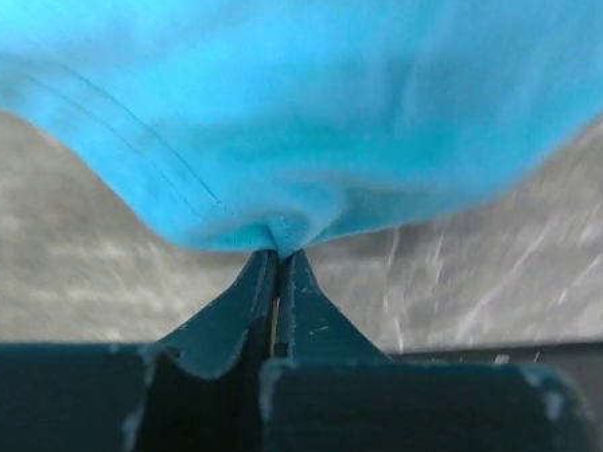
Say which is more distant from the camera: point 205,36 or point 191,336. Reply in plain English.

Of point 205,36 and point 191,336, the one farther from the camera is point 205,36.

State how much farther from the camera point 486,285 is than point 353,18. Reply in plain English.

The depth of point 486,285 exceeds that of point 353,18 by 6.0 cm.

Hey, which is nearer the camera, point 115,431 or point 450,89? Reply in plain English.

Point 115,431 and point 450,89 differ in depth, and the closer of them is point 115,431.

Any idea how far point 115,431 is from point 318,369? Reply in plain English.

Between point 115,431 and point 318,369, the distance is 1.3 cm.

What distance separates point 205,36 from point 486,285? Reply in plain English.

The 3D distance between point 205,36 and point 486,285 comes to 11.7 cm.

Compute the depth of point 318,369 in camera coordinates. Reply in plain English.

Along the camera's viewing axis, point 318,369 is 3.4 cm out.

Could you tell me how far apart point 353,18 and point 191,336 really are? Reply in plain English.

The distance separating point 353,18 and point 191,336 is roughly 7.5 cm.

